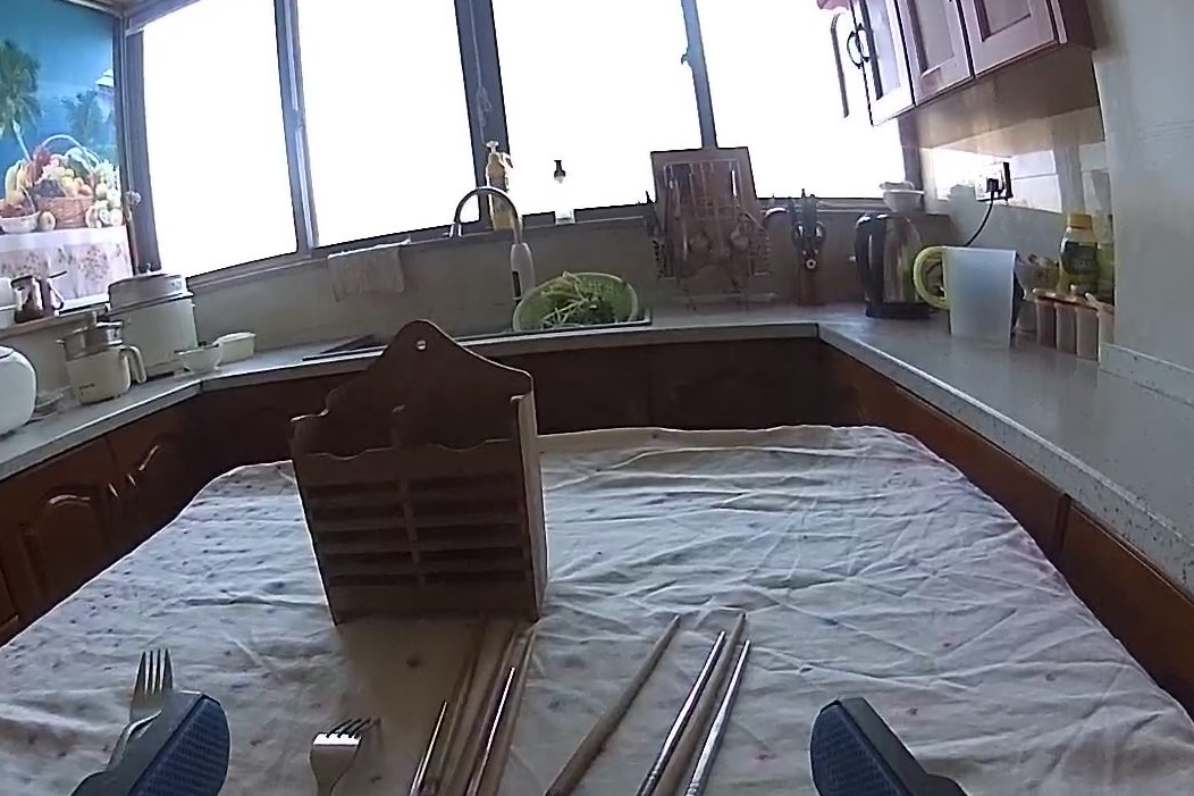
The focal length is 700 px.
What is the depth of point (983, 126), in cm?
120.6
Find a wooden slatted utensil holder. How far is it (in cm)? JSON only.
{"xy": [417, 471], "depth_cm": 41.4}
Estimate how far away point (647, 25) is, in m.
1.768
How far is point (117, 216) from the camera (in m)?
2.095
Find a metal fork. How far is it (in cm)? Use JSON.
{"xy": [334, 748], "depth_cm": 30.8}
